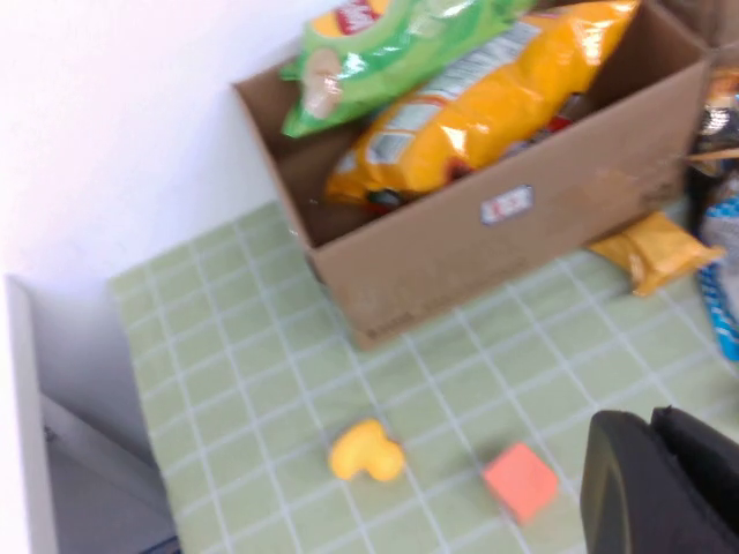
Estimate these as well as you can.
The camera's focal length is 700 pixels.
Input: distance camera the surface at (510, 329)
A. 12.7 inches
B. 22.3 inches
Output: B
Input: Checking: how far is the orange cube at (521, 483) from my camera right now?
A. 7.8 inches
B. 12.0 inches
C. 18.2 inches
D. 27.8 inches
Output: C
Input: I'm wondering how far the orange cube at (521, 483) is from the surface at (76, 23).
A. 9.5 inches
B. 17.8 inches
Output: B
